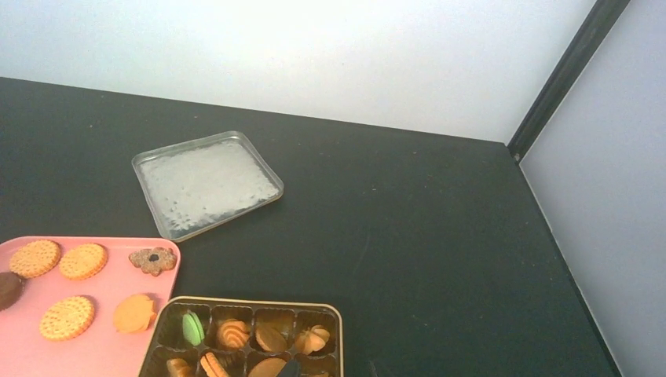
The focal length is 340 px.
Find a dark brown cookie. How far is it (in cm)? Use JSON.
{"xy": [153, 259], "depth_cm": 41.5}
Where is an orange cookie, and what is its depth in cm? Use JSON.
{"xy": [35, 258], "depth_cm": 39.5}
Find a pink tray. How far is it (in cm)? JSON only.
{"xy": [104, 353], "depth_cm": 34.2}
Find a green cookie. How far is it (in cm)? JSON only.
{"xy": [192, 329], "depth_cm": 32.8}
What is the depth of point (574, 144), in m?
0.57
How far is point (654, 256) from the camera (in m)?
0.41
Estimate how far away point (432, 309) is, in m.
0.42
